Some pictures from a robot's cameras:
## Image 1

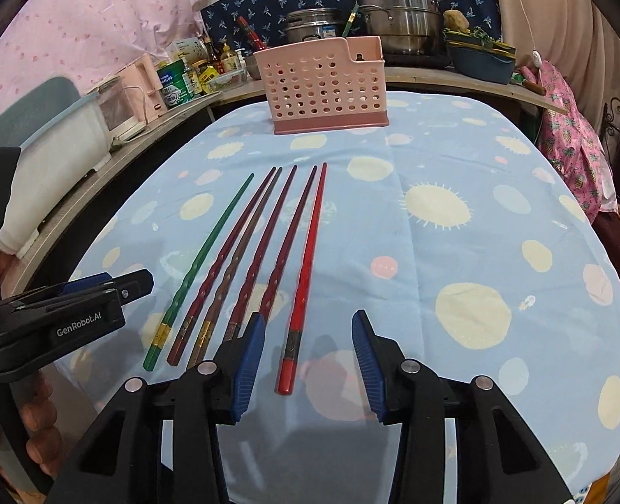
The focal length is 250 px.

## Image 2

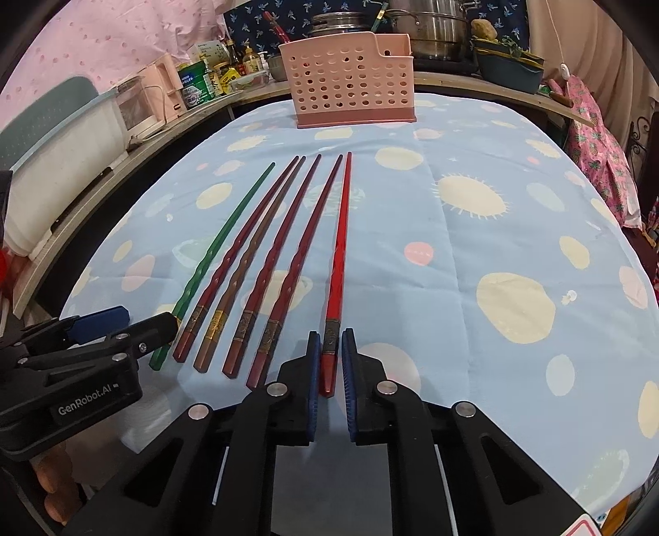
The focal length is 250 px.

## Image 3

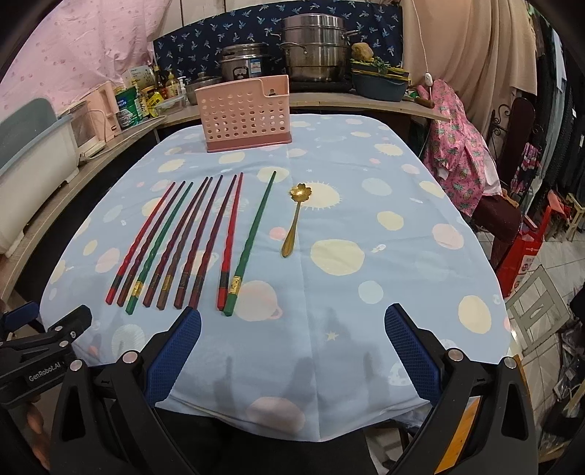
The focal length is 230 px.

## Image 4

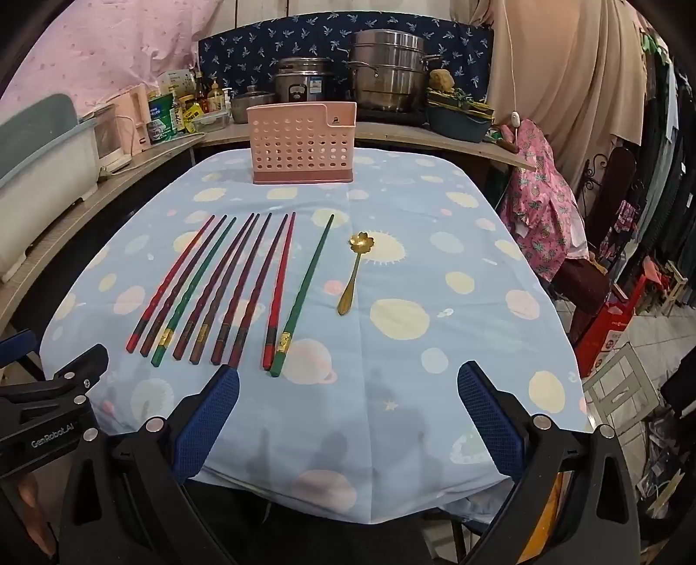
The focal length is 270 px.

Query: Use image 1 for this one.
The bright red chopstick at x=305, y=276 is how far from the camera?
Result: roughly 18.0 centimetres
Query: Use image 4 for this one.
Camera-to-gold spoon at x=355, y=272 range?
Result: roughly 28.6 centimetres
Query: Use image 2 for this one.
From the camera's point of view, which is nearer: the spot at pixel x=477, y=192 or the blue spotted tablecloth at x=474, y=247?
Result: the blue spotted tablecloth at x=474, y=247
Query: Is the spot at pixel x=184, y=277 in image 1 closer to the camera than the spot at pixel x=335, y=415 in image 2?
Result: no
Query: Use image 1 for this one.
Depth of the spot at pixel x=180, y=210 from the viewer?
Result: roughly 27.7 centimetres
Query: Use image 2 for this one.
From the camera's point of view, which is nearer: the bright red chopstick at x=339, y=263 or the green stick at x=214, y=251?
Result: the bright red chopstick
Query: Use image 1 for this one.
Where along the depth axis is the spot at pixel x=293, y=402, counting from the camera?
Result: roughly 12.3 centimetres
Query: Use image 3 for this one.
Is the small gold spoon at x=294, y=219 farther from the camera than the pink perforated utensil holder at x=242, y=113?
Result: no
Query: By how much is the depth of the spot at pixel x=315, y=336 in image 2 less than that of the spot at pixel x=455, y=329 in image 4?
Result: 12.1 centimetres
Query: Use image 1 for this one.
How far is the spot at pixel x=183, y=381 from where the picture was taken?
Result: roughly 6.6 centimetres
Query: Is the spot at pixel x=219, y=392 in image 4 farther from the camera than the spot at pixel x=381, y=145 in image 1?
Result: no
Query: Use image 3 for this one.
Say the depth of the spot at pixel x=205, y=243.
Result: roughly 25.0 centimetres
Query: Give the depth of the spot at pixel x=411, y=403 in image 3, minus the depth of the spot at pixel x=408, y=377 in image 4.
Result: -7.5 centimetres
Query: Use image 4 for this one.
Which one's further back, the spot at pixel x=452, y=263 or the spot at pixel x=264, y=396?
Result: the spot at pixel x=452, y=263
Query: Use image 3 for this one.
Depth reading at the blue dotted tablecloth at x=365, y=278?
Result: roughly 20.8 centimetres
